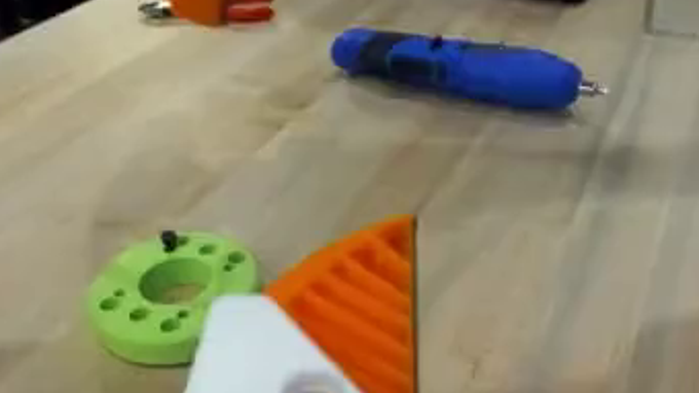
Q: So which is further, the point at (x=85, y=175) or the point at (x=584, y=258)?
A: The point at (x=85, y=175) is further.
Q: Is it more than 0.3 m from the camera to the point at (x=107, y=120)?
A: Yes
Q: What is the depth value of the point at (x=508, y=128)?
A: The camera is 0.566 m from the point at (x=508, y=128).
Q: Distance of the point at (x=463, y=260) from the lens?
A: 0.443 m.
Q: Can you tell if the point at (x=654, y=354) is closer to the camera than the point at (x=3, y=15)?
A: Yes
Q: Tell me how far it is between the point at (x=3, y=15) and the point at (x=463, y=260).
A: My estimate is 2.616 m.
